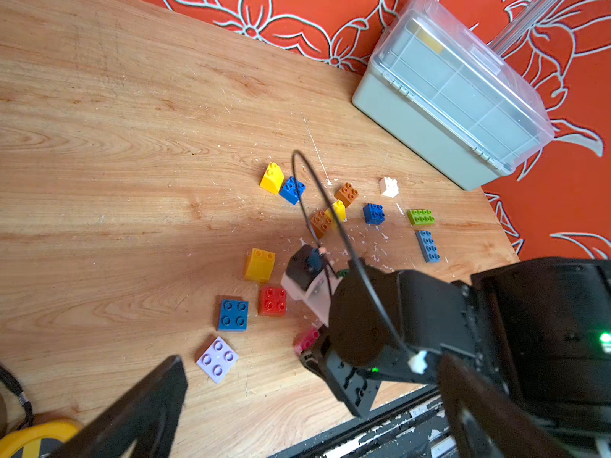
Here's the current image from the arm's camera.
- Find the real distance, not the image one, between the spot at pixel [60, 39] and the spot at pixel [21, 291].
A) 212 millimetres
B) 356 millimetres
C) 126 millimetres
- B
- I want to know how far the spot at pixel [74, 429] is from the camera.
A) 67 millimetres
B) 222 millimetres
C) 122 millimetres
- B
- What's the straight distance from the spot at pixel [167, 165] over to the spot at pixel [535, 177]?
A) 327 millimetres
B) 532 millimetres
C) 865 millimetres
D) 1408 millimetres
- C
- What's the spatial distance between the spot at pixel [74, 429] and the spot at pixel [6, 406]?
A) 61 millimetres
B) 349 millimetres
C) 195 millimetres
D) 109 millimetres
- A
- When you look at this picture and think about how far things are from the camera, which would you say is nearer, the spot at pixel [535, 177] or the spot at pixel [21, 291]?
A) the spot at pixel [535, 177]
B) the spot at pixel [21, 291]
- B
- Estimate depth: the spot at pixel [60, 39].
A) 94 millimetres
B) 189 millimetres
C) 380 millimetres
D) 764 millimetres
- C
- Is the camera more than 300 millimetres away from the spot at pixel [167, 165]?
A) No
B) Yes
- B
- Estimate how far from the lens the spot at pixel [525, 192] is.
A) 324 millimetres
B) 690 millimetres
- B
